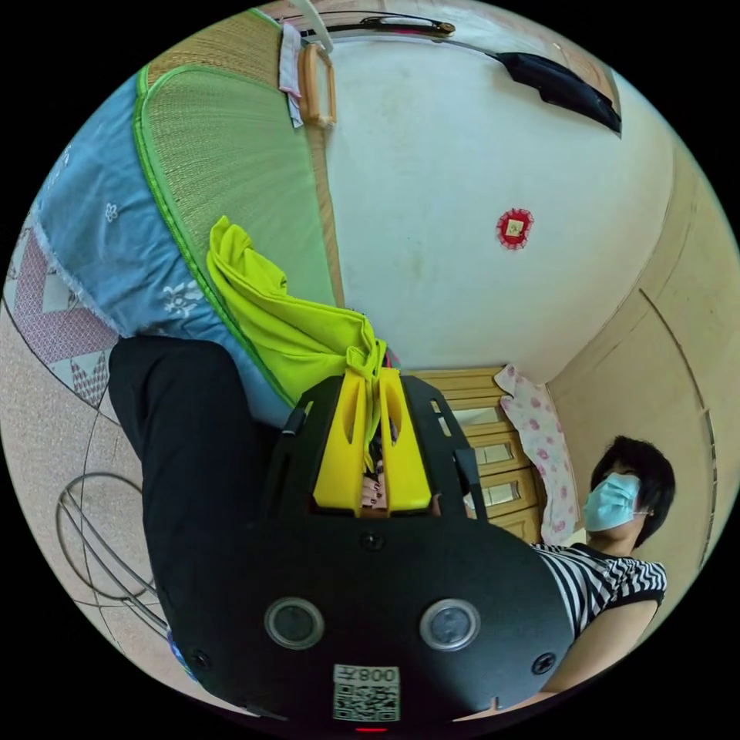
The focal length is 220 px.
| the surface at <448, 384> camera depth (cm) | 224.2 |
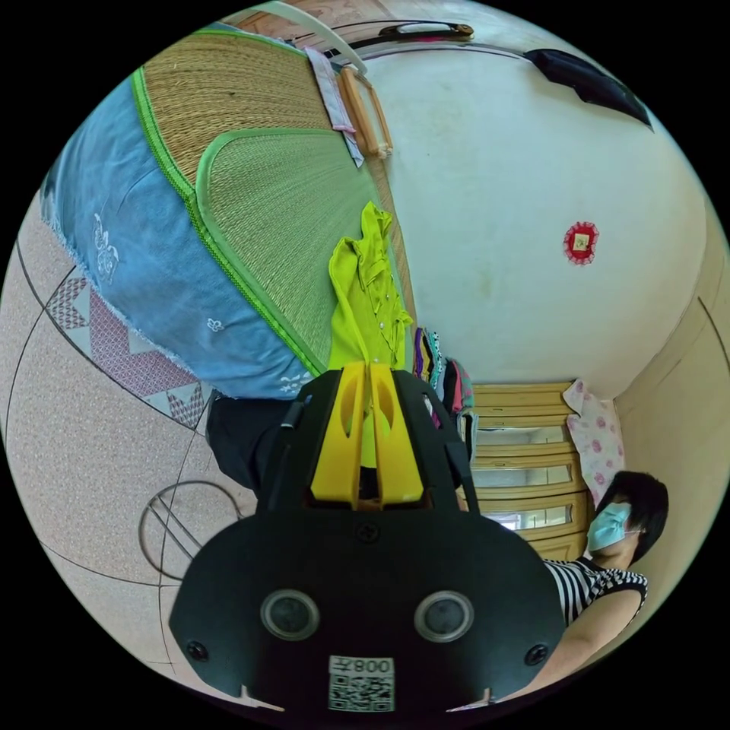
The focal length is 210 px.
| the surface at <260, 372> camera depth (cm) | 32.4 |
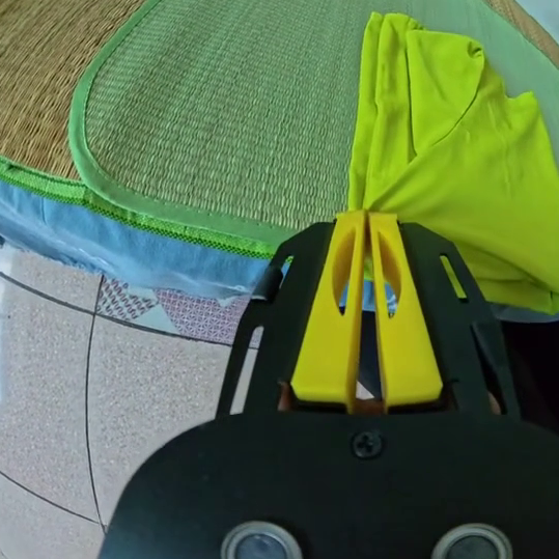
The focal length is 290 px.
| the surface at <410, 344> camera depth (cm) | 7.0 |
